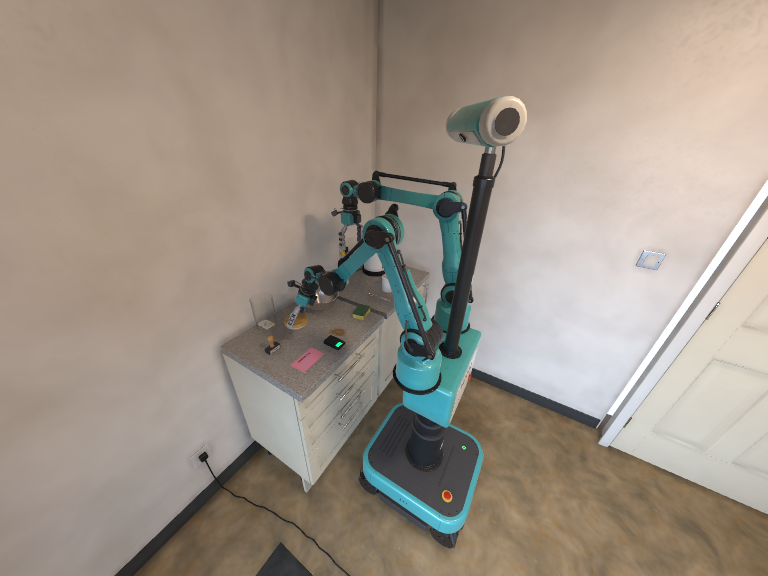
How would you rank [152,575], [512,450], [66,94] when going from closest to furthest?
[66,94], [152,575], [512,450]

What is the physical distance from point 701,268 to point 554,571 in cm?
153.6

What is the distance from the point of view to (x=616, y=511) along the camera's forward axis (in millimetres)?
1451

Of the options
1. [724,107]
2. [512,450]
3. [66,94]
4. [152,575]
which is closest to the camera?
[66,94]

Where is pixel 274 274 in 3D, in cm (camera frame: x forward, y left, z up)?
(140.1, 55.7, 6.9)

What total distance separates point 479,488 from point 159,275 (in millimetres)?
1837

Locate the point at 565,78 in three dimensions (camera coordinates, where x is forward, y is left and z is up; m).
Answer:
(1.239, -0.817, 0.943)

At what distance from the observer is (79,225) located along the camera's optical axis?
762 millimetres

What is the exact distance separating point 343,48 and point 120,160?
1.153 metres

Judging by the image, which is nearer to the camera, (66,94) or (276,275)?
(66,94)

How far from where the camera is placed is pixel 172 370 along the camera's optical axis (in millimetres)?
1094

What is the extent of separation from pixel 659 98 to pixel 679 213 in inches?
19.46

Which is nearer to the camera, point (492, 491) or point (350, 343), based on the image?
point (350, 343)

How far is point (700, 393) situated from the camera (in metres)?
1.388

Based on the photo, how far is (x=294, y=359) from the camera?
1.177 meters

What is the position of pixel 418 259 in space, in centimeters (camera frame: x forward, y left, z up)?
(202.8, -25.4, 21.0)

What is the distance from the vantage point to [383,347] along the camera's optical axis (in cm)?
166.5

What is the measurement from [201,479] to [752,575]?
8.574 ft

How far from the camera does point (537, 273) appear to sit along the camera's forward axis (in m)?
1.644

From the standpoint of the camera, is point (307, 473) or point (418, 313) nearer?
point (418, 313)

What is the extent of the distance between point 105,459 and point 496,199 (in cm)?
208.0

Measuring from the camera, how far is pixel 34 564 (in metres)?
0.889

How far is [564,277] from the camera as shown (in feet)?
5.176
